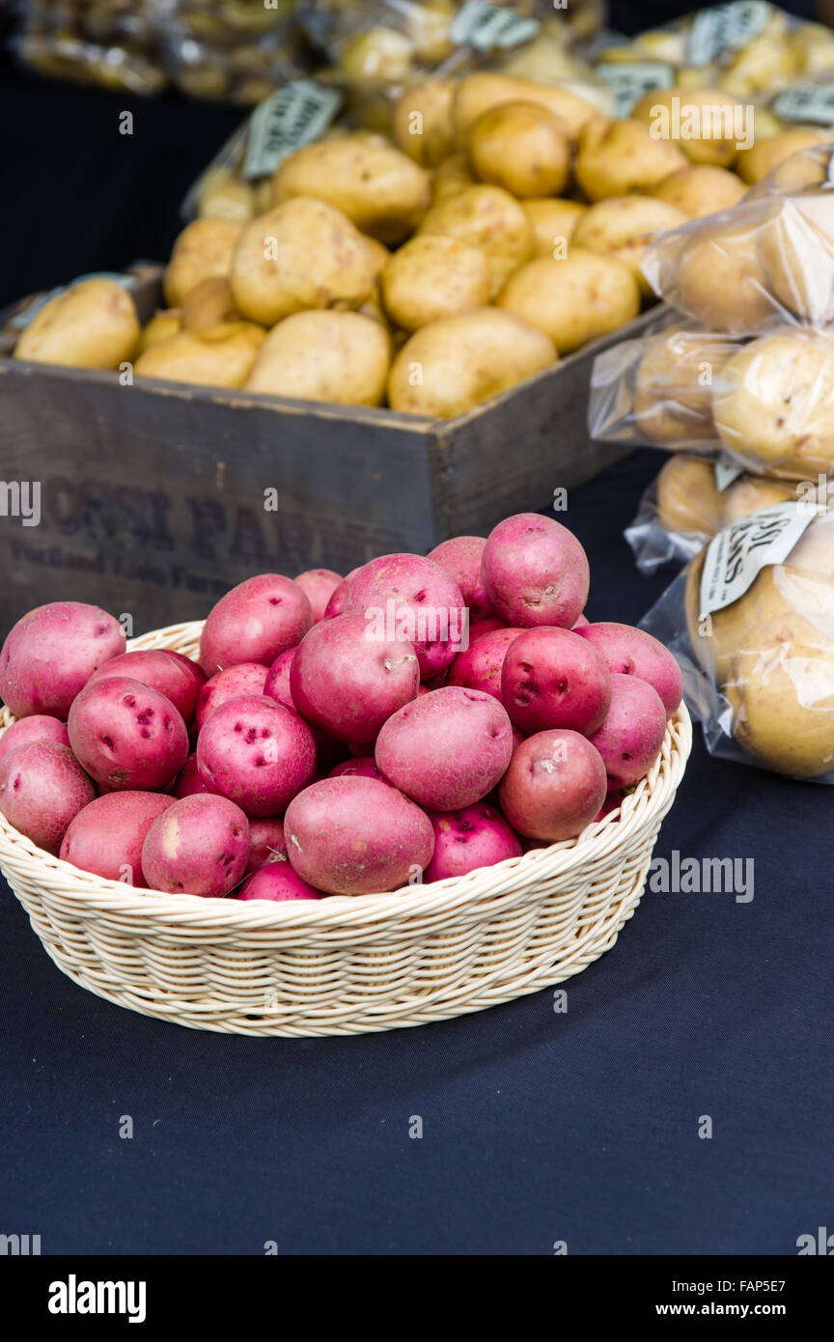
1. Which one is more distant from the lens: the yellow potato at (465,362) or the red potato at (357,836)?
the yellow potato
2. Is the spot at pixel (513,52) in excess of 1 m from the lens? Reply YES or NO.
YES
